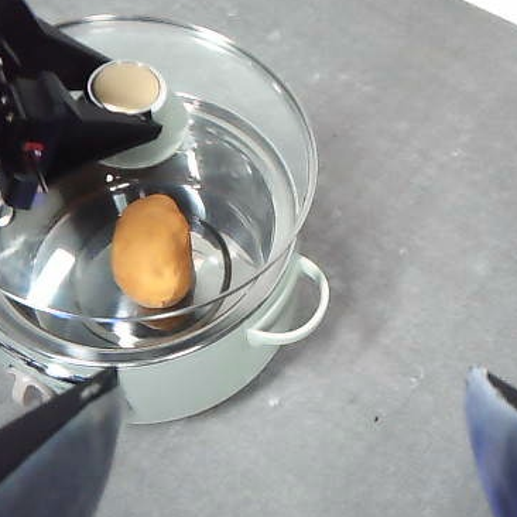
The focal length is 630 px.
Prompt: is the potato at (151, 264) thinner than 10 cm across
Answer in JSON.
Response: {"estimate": true}

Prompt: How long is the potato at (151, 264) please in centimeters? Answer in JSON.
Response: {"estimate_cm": 8.9}

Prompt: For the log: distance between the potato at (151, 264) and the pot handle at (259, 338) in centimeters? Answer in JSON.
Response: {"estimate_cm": 10.5}

